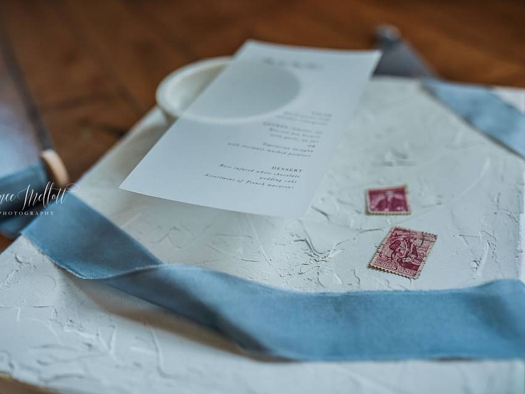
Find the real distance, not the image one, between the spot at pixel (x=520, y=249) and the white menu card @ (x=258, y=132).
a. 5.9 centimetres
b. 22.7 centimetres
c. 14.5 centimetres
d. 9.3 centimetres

c

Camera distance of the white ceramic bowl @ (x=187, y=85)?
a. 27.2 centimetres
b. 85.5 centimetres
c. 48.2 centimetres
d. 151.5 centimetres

c

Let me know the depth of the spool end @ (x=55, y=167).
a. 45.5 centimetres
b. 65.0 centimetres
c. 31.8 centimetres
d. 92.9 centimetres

a

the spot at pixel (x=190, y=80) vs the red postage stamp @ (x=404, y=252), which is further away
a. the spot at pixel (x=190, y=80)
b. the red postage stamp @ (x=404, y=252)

a

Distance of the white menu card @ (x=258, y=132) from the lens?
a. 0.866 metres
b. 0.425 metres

b

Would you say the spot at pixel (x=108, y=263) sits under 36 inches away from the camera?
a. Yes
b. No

a

